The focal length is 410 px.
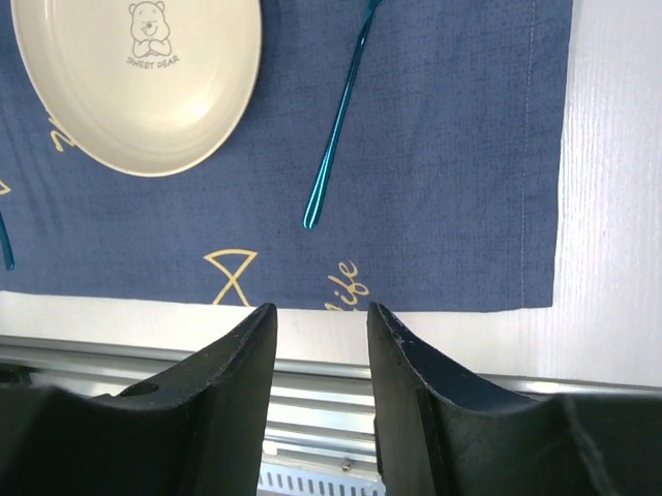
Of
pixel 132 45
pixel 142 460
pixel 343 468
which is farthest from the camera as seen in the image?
pixel 343 468

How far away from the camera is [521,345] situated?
0.973 feet

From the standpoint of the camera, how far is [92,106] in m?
0.323

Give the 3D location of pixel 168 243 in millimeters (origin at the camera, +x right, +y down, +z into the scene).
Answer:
(-142, -7, 353)

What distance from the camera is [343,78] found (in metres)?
0.269

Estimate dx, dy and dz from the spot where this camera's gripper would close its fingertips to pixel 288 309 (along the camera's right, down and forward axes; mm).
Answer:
(-32, 29, 194)

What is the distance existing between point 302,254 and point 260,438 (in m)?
0.214

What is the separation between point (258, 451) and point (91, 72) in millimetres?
332

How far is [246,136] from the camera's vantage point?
0.300 meters

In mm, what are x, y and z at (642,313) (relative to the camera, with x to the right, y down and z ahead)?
(207, 41, 266)

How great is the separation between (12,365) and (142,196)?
0.312m

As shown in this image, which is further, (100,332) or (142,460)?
(100,332)

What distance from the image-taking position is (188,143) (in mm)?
307

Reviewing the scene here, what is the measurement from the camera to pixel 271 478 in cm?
40.7

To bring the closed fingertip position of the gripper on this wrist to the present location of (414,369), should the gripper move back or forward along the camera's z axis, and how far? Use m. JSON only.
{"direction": "back", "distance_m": 0.064}

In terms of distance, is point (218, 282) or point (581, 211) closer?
point (581, 211)

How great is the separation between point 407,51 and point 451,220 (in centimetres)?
11.4

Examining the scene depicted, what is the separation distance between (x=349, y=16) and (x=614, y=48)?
0.155m

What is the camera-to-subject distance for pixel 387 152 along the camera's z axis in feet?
0.905

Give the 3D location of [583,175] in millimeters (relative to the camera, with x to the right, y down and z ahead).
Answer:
(158, -48, 250)

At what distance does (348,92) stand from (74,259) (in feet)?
1.011

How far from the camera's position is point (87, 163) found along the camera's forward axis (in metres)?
0.350

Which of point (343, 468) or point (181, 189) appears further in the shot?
point (343, 468)

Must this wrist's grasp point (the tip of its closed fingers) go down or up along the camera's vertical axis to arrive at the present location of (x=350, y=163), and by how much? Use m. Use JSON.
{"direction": "up", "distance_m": 0.082}

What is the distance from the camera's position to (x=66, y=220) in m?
0.377

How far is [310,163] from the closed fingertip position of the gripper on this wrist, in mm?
168

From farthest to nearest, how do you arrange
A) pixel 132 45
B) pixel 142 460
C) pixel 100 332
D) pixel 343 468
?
pixel 100 332 → pixel 343 468 → pixel 132 45 → pixel 142 460
